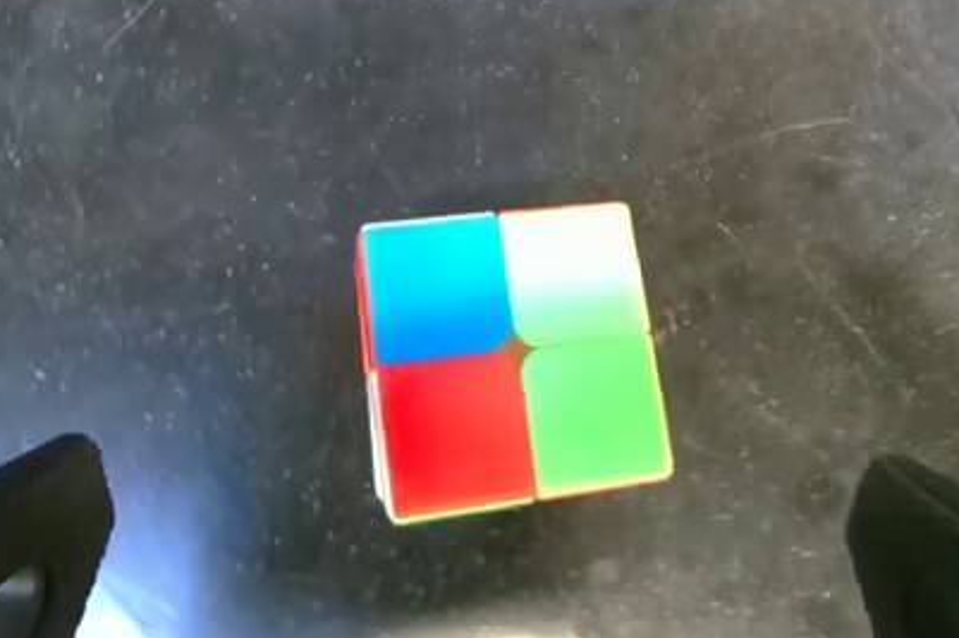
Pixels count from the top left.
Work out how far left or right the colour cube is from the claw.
0.4 centimetres right
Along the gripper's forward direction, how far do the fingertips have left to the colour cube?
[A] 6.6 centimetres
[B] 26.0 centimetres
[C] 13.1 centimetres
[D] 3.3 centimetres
[D] 3.3 centimetres
